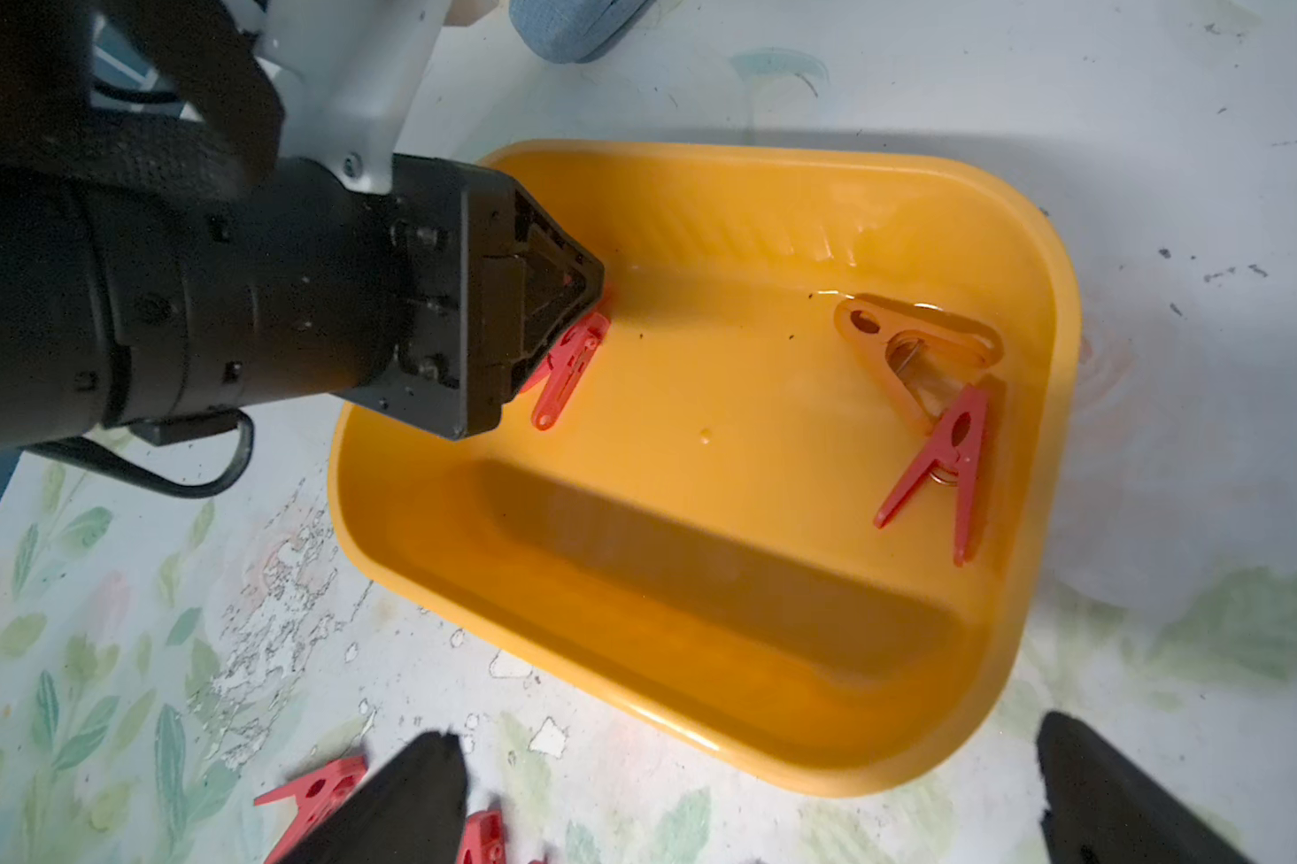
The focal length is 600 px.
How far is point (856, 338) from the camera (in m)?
0.228
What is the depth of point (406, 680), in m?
0.273
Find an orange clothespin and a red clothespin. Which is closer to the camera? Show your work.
Orange clothespin: at (887, 336), depth: about 22.3 cm
Red clothespin: at (561, 377), depth: about 27.5 cm
Depths: 22.3 < 27.5
Answer: orange clothespin
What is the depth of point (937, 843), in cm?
18.8
